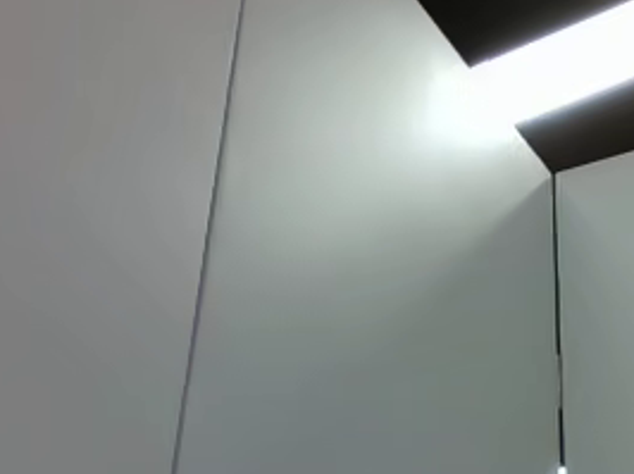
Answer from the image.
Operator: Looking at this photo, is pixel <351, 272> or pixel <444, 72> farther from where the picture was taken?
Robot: pixel <444, 72>
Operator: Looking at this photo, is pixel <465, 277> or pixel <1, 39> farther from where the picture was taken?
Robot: pixel <465, 277>
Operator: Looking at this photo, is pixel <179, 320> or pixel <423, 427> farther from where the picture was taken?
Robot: pixel <423, 427>
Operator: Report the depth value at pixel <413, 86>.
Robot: around 99.3 cm
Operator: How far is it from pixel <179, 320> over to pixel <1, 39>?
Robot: around 15.1 cm
